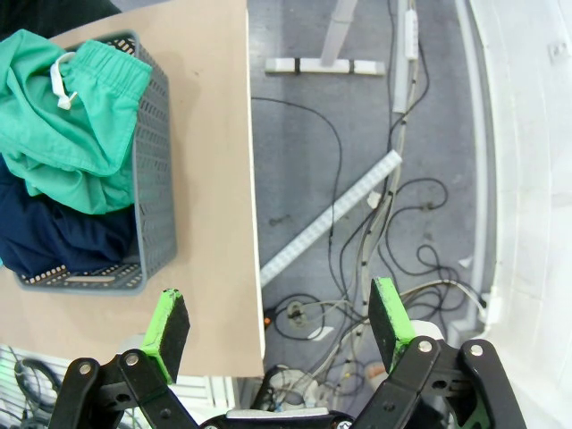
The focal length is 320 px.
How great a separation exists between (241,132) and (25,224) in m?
0.328

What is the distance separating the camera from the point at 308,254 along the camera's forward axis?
46.20 inches

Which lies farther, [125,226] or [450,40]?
[450,40]

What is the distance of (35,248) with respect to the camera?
33.3 cm

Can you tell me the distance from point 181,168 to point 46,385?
718mm

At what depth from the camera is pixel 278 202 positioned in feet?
3.696

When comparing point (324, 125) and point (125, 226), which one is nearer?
point (125, 226)

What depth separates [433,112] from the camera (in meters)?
1.119

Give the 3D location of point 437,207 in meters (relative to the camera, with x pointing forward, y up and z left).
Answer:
(1.142, 0.046, -0.558)

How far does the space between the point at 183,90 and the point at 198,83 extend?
0.083ft

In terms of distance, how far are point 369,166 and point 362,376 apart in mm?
860

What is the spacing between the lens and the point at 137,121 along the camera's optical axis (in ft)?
1.036

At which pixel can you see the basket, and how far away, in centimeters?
(153,179), 37.0 centimeters

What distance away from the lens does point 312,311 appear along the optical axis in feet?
3.981

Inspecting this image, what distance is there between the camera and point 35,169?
29.2 cm

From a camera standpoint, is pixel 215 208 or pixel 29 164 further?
pixel 215 208

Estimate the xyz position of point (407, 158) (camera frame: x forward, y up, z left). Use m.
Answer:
(1.129, 0.225, -0.431)

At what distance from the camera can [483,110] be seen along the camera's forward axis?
107.3cm
